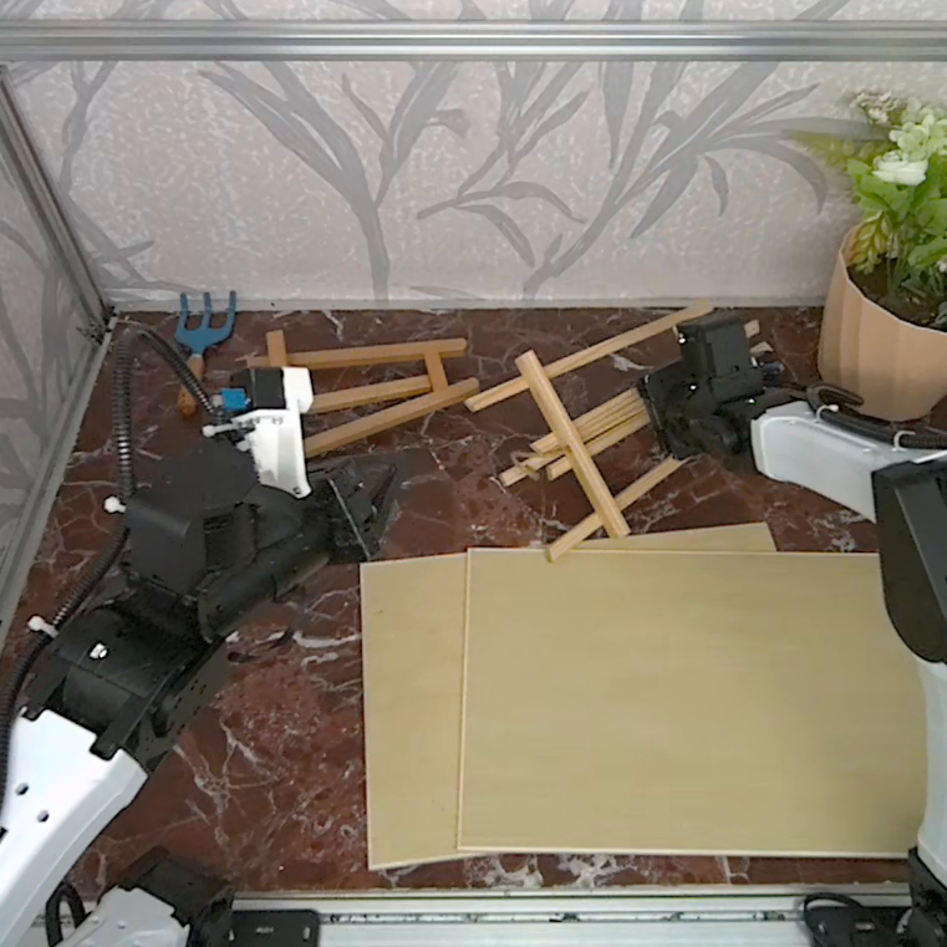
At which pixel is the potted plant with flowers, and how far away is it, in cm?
(923, 286), 105.4 cm
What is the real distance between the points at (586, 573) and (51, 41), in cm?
79.1
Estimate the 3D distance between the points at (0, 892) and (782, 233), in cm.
107.9
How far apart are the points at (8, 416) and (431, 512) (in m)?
0.512
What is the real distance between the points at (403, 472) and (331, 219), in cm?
56.4
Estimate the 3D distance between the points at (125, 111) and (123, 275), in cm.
26.2
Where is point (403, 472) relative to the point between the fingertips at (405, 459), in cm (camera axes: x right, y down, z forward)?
0.0, 0.8, -1.3
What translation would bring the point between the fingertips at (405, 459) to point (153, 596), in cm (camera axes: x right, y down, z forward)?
-12.9, 6.6, -17.0
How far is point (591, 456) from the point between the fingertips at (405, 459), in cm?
33.6
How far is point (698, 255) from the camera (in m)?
1.219
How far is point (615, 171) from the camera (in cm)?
111.7
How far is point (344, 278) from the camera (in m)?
1.242
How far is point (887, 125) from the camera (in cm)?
98.2
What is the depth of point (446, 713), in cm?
87.7
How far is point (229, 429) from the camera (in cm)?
60.4
